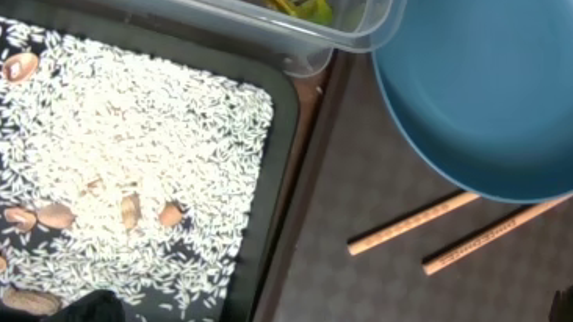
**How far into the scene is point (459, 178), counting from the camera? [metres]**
0.301 m

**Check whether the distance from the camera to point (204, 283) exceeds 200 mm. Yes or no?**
Yes

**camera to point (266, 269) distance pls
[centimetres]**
31.9 cm

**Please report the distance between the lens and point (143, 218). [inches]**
12.0 in

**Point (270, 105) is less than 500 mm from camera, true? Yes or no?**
Yes

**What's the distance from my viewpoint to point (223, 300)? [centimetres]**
31.5 cm

